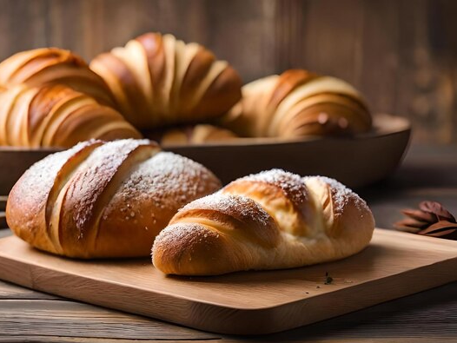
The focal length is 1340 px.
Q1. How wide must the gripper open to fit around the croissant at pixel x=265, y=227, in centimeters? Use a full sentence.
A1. From the image, the width of the croissant at pixel x=265, y=227 is estimated at 6.1 cm.

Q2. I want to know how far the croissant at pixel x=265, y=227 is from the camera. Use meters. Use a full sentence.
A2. The z-distance from the camera to the croissant at pixel x=265, y=227 is 0.845 m.

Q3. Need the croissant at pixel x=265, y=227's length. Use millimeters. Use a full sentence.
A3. Judging from the image, the croissant at pixel x=265, y=227 is about 140 mm long.

